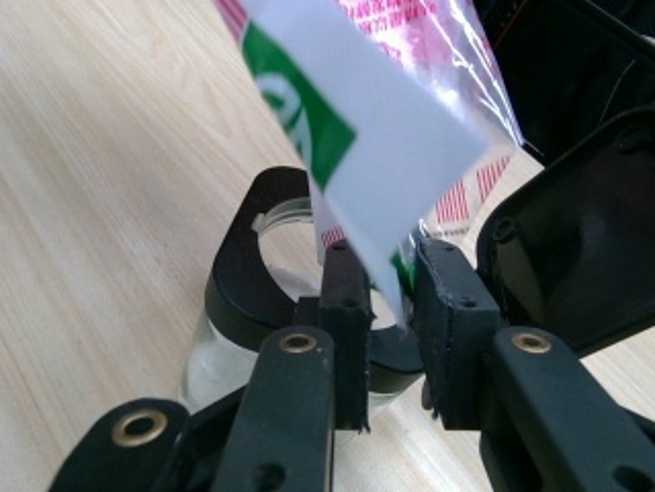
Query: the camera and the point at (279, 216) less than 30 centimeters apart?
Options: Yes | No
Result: Yes
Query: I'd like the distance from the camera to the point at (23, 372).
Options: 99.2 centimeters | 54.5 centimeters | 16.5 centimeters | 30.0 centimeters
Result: 16.5 centimeters
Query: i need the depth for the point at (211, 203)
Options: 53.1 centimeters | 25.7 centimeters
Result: 25.7 centimeters
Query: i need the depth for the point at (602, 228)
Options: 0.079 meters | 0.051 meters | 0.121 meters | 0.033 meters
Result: 0.121 meters
